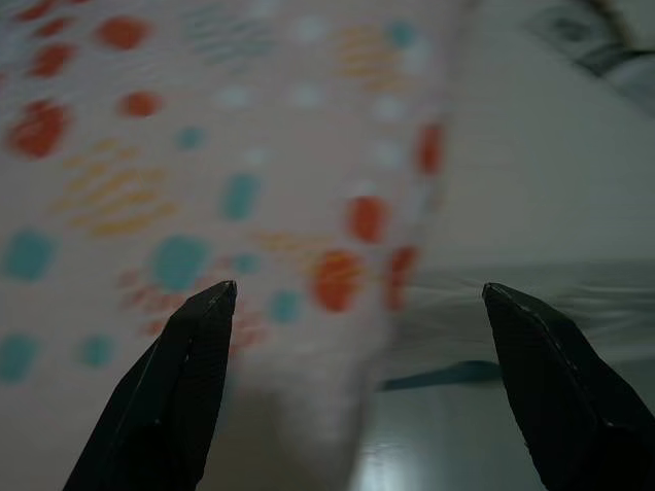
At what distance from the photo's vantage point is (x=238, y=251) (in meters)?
0.231

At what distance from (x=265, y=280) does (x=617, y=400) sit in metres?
0.184

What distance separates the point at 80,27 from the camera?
0.885 ft

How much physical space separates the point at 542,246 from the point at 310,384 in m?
0.279

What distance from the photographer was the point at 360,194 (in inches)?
10.31

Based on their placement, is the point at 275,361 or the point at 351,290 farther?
the point at 351,290

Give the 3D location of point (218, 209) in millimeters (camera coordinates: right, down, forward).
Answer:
(-62, -21, 234)

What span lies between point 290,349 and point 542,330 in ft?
0.541

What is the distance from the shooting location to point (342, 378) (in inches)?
9.44

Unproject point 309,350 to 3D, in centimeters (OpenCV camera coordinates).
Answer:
(-1.0, 5.9, 23.3)

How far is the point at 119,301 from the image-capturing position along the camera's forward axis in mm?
216

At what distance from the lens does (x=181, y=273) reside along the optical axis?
0.223 metres

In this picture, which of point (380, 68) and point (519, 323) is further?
point (380, 68)

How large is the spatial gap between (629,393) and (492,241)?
1.108ft

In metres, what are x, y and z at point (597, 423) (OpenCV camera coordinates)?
(0.043, 0.028, 0.065)

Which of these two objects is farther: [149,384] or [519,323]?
[519,323]

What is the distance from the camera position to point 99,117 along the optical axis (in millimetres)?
239

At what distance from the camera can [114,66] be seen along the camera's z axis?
0.256 m

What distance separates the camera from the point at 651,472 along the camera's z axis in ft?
0.201

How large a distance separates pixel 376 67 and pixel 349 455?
26.0 centimetres

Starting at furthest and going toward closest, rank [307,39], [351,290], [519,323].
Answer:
1. [307,39]
2. [351,290]
3. [519,323]

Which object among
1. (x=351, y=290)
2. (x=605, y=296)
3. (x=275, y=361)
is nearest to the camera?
(x=275, y=361)
